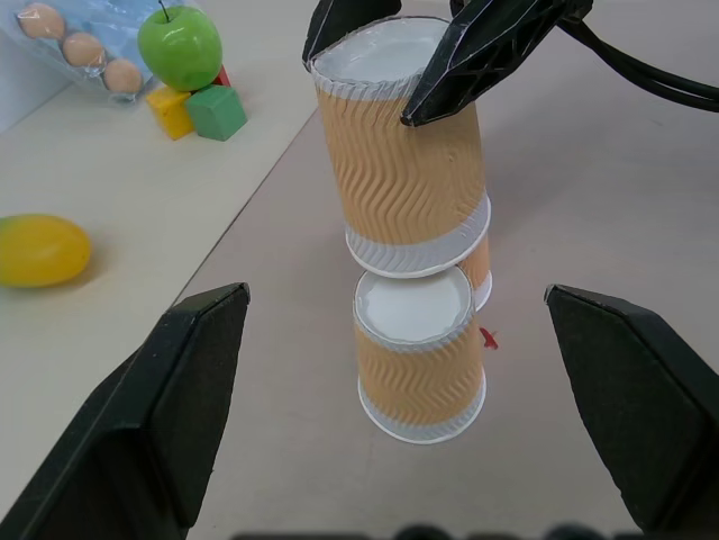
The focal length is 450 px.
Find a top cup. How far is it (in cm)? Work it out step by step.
Pixel: (399, 170)
Endpoints: (378, 21), (431, 274)
Size in the image = √((431 − 378)² + (274 − 21)²) = 258 px
Physical size ≈ 10.1 cm
Distance from the camera = focal length × physical size / size in the image = 450 × 10.1 / 258 = 17.6 cm
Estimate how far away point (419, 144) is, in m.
0.157
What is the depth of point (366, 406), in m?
0.246
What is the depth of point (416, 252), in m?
0.188
